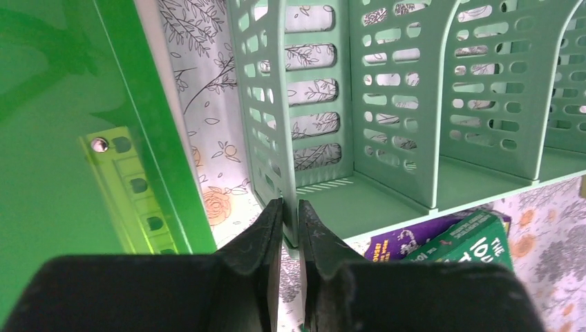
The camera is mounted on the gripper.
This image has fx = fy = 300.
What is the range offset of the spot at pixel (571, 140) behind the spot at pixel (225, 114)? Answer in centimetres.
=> 3.6
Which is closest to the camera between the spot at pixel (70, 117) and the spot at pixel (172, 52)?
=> spot at pixel (70, 117)
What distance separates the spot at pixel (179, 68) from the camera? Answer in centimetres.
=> 18.3
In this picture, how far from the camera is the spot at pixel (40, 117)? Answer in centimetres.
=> 14.5
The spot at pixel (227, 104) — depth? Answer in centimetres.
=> 19.6
